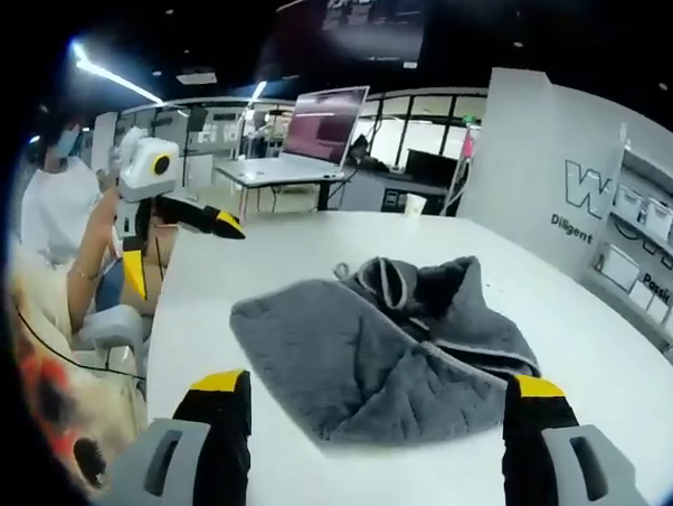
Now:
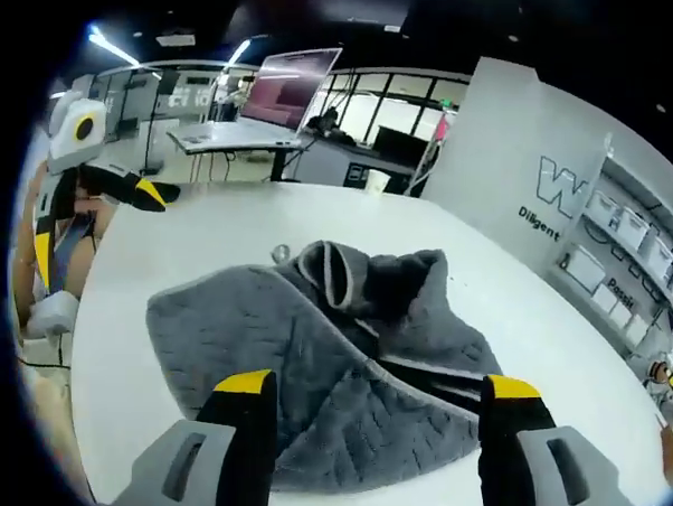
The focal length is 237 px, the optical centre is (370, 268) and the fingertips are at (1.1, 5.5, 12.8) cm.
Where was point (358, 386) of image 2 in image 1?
[416, 361]
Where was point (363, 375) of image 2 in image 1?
[420, 352]
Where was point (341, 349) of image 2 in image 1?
[400, 338]
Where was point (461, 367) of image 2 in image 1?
[497, 348]
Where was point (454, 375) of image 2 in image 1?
[492, 354]
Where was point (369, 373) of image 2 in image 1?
[424, 350]
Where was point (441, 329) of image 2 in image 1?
[479, 317]
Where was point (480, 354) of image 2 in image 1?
[513, 337]
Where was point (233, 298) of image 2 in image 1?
[308, 303]
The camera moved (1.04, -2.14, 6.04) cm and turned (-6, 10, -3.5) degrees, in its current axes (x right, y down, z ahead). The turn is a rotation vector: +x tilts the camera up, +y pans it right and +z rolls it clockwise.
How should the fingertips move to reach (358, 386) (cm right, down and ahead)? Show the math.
In image 1: (416, 361)
Lens distortion: small
Corrected for the turn = (416, 361) rotated by (6, -10, 3.5) degrees = (369, 333)
Disparity in y = 333 - 386 = -53 px
Pixels from centre = 333 - 268 = 65 px
Depth = (focal length · move down - pixels from centre · move ahead) / disparity = (237 · (-2.14) - 65 · 6.04) / (-53) = (-507.18 - 392.6) / (-53) = -899.78 / (-53) = 17.0 cm
Right of the camera ≈ -0.9 cm
Down from the camera ≈ 9.2 cm
From the fingertips = (right, down, depth) - fingertips = (-0.9, 9.2, 17.0) - (1.1, 5.5, 12.8) = (-2.0, 3.7, 4.2) cm
Between the fingers? no
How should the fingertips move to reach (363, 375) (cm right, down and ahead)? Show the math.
In image 1: (420, 352)
Lens distortion: small
Corrected for the turn = (420, 352) rotated by (6, -10, 3.5) degrees = (373, 325)
Disparity in y = 325 - 375 = -50 px
Pixels from centre = 325 - 268 = 57 px
Depth = (focal length · move down - pixels from centre · move ahead) / disparity = (237 · (-2.14) - 57 · 6.04) / (-50) = (-507.18 - 344.28) / (-50) = -851.46 / (-50) = 17.0 cm
Right of the camera ≈ -0.5 cm
Down from the camera ≈ 8.2 cm
From the fingertips = (right, down, depth) - fingertips = (-0.5, 8.2, 17.0) - (1.1, 5.5, 12.8) = (-1.6, 2.7, 4.2) cm
Between the fingers? no
